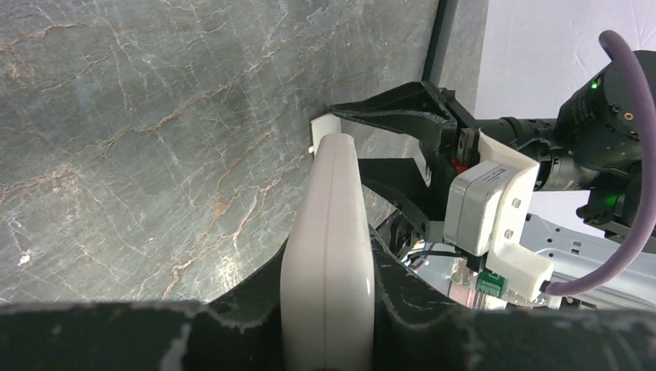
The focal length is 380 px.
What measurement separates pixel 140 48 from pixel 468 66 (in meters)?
0.58

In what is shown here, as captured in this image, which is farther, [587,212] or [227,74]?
[587,212]

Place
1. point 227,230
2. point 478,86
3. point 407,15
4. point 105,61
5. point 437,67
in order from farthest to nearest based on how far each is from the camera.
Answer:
point 478,86, point 437,67, point 407,15, point 227,230, point 105,61

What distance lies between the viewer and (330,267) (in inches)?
2.85

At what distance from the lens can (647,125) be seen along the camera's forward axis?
19.7 cm

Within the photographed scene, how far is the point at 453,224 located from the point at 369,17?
22.5 cm

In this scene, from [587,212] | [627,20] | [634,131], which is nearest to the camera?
[634,131]

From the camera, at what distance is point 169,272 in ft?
0.76

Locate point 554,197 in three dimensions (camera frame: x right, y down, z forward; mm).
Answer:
(455, 25, 745)

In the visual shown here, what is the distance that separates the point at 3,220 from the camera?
15.8 cm

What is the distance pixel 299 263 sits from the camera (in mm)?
74

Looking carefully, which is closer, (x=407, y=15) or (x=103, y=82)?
(x=103, y=82)

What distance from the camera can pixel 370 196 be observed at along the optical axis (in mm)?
434

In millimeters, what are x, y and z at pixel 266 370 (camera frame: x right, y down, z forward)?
(-10, 29, 60)

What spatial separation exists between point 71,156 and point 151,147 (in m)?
0.04

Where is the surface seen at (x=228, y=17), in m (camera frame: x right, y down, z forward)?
(-0.058, -0.099, 0.222)

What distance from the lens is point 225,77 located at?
0.756ft

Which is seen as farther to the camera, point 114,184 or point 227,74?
point 227,74

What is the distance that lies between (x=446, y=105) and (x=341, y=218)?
0.728ft

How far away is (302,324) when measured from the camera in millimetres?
71

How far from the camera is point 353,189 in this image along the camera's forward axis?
0.342 ft

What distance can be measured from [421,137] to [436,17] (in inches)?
11.01

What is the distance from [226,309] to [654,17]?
0.77m
